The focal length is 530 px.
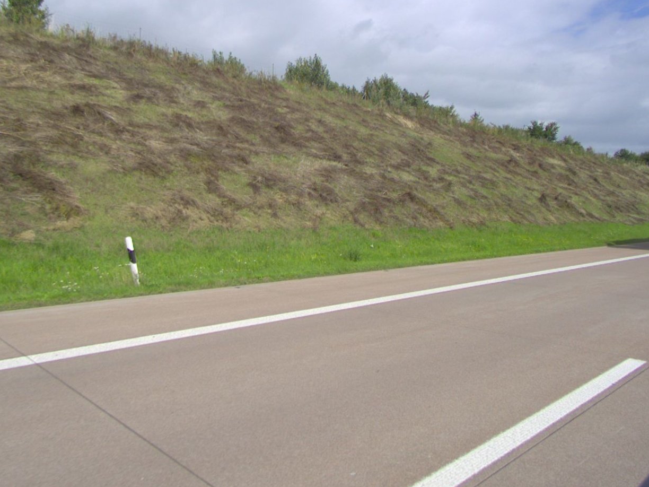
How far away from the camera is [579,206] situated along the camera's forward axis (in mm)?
43401

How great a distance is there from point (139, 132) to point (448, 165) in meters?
23.2

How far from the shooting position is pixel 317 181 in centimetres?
2297

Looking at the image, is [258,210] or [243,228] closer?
[243,228]

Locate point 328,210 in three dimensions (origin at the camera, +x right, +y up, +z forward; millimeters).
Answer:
(119, 1275, 21465)

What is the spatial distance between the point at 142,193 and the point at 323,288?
326 inches

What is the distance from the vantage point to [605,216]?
44.4m

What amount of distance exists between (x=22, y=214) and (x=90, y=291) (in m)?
5.71

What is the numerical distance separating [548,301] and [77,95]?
58.6ft

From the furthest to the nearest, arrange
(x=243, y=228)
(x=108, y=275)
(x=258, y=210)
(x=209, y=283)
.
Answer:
(x=258, y=210) > (x=243, y=228) > (x=209, y=283) > (x=108, y=275)

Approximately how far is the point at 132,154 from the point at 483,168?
29.2 m

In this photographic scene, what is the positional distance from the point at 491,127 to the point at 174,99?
42794mm

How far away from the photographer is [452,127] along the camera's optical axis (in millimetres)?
48670

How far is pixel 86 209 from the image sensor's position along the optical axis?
13799 mm

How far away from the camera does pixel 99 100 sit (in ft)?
65.1

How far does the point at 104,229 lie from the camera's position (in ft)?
44.5

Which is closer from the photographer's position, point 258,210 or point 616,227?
point 258,210

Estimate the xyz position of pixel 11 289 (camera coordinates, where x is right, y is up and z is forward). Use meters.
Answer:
(-6.02, -0.88, 9.49)

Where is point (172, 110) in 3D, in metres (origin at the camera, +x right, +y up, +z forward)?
(-6.75, 5.67, 22.46)

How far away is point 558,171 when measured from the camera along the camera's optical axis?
2081 inches

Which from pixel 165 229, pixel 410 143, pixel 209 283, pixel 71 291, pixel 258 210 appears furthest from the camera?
pixel 410 143

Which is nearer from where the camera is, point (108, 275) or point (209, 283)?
point (108, 275)

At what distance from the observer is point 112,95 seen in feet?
68.2
